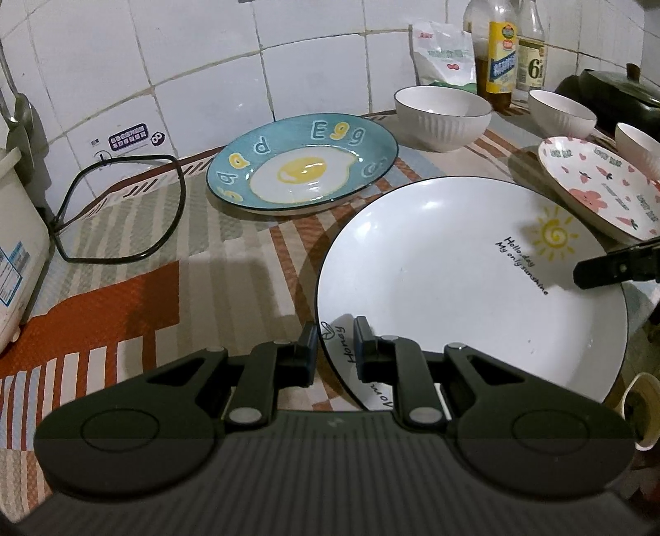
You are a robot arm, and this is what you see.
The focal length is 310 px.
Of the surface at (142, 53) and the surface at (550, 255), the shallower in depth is the surface at (550, 255).
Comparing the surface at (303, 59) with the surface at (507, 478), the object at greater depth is the surface at (303, 59).
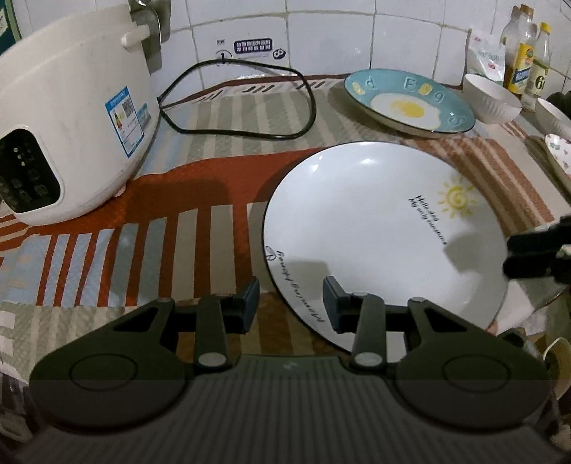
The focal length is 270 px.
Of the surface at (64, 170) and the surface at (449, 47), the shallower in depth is the surface at (64, 170).
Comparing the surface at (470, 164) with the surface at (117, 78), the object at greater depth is the surface at (470, 164).
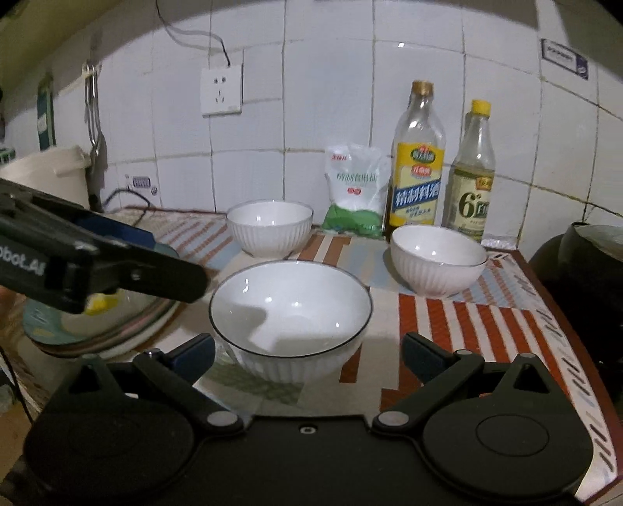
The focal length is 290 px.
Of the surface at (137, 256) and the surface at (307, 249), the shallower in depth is the surface at (137, 256).
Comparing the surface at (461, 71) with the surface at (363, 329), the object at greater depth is the surface at (461, 71).
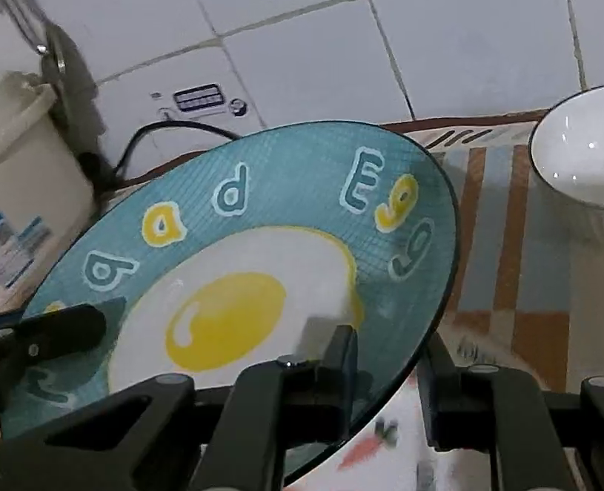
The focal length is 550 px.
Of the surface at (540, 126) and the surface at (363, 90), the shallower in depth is the surface at (540, 126).
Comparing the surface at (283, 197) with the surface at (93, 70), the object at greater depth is the surface at (93, 70).
